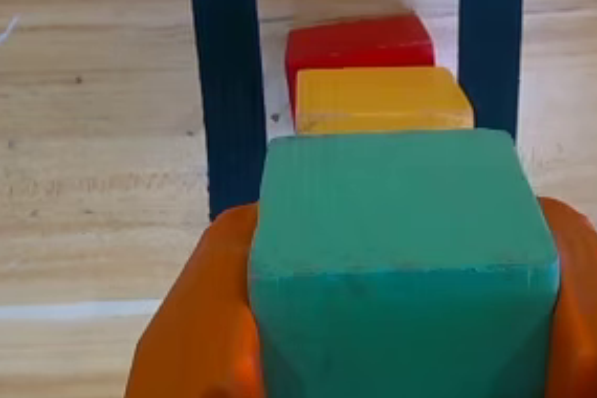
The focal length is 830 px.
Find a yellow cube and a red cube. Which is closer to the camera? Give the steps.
Yellow cube: pixel (340, 101), depth ≈ 18.6 cm
Red cube: pixel (388, 42), depth ≈ 23.8 cm
Comparison: 18.6 < 23.8
Closer: yellow cube
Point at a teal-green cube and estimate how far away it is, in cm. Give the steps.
Pixel: (401, 252)
Opposite edges: (250, 293), (557, 283)
Size in the image = √((557 - 250)² + (293 - 283)²) = 307 px
Actual size ≈ 4.1 cm
Depth = focal length · actual size / size in the image = 830 · 4.1 / 307 = 11.1 cm
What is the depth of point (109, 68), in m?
0.26
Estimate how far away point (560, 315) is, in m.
0.11
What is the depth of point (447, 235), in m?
0.12
